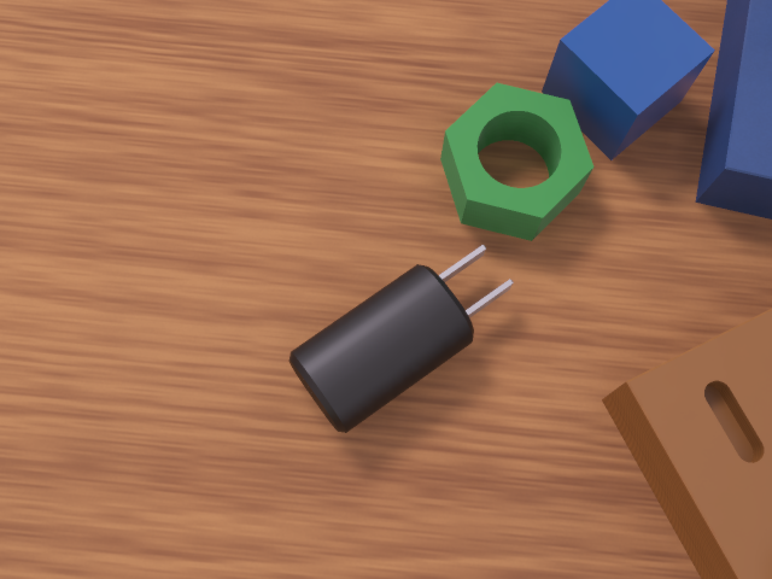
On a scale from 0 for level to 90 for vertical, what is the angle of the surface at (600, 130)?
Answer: Roughly 90°.
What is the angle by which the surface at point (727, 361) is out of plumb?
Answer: Roughly 90°.
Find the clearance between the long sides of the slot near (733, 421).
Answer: Roughly 0.7 centimeters.
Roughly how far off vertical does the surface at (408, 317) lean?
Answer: Roughly 90°.
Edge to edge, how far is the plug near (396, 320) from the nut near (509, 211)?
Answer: Roughly 1.0 centimeters.
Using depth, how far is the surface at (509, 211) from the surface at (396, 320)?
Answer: Roughly 4.7 centimeters.
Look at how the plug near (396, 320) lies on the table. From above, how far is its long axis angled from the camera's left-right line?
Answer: Roughly 36°.
